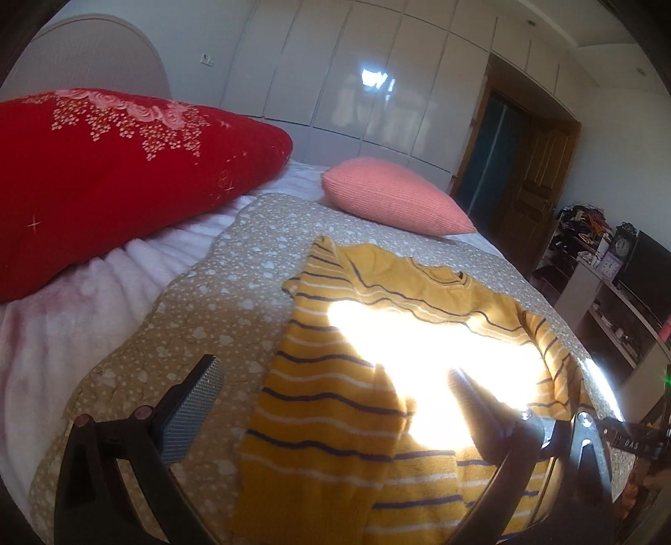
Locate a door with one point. (533, 176)
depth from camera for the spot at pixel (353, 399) About 179 millimeters
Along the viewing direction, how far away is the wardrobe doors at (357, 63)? About 1522 millimeters
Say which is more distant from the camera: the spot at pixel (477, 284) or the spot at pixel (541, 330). The spot at pixel (477, 284)
